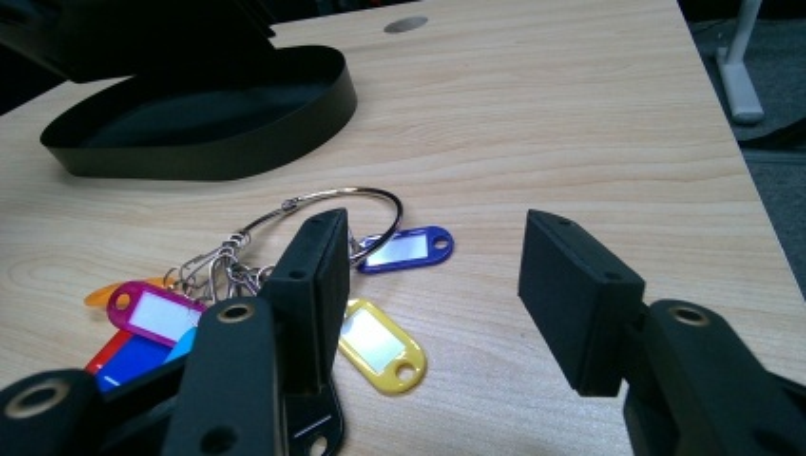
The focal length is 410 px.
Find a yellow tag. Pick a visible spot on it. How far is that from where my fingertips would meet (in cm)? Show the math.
Where the fingertips would meet: at (434, 259), depth: about 11.2 cm
Yellow tag: at (381, 346), depth: about 15.3 cm
Ahead = object depth - fingertip depth = 15.3 - 11.2 = 4.1 cm
Right of the fingertips: about -1.7 cm
Down from the fingertips: about 3.5 cm
Total distance = sqrt(ahead^2 + right^2 + down^2) = sqrt(4.1^2 + (-1.7)^2 + 3.5^2) = 5.7 cm
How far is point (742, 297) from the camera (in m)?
0.140
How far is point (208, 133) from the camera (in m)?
0.342
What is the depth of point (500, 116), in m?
0.262
